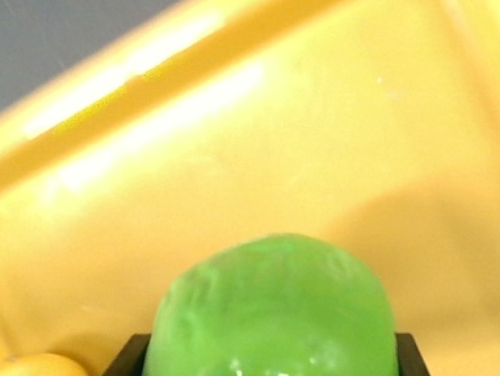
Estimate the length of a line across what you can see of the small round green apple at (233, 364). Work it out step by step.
Physical size ~ 6.3 cm
Edges: (145, 364), (396, 364)
Size in pixels = 396 - 145 = 251 px
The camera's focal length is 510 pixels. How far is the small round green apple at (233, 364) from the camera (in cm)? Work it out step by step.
Depth = focal length * physical size / size in pixels = 510 * 6.3 / 251 = 12.8 cm
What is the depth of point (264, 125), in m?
0.23
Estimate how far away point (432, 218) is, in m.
0.22
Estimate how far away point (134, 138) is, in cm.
23.9
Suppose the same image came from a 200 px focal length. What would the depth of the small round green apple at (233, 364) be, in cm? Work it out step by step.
Depth = focal length * physical size / size in pixels = 200 * 6.3 / 251 = 5.0 cm
